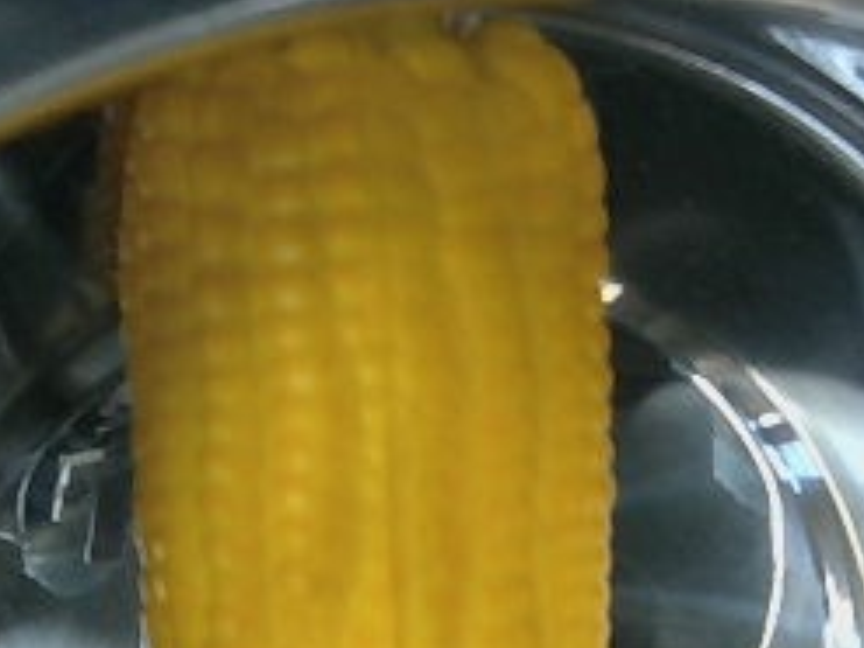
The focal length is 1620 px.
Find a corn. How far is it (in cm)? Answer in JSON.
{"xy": [365, 201], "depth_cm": 15.1}
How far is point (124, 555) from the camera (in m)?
0.211
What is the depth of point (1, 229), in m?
0.186
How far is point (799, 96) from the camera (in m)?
0.188
